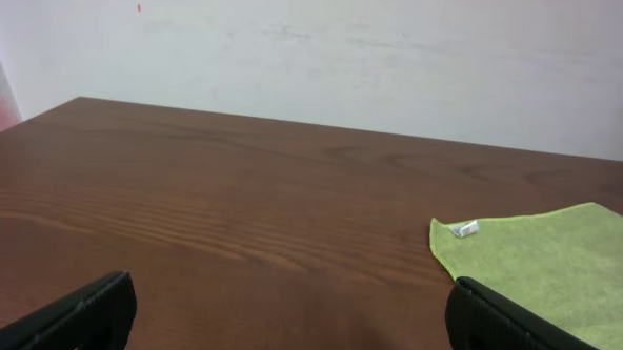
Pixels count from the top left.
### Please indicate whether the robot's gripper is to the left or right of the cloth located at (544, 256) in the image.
left

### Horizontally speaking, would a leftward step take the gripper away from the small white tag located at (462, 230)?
yes

